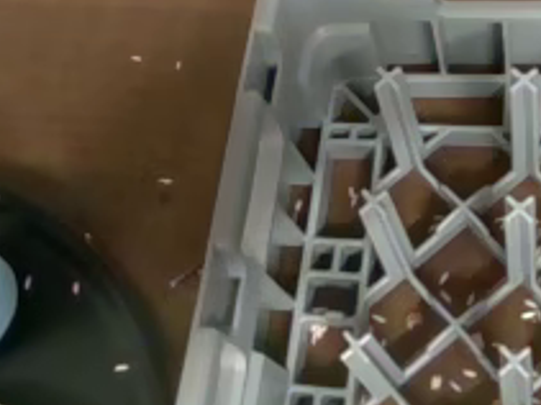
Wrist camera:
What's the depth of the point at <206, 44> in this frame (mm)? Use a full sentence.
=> The range from the camera to the point at <206, 44> is 476 millimeters.
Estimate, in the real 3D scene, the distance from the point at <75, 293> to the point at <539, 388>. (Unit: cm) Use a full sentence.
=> The real-world distance between the point at <75, 293> and the point at <539, 388> is approximately 22.7 centimeters.
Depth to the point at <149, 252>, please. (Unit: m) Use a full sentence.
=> The depth of the point at <149, 252> is 0.434 meters.
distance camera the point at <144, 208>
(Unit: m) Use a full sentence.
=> From the lens, the point at <144, 208> is about 0.445 meters away.
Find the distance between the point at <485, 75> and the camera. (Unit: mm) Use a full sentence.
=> The z-distance from the camera to the point at <485, 75> is 408 millimeters.
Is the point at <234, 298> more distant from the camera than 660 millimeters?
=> no
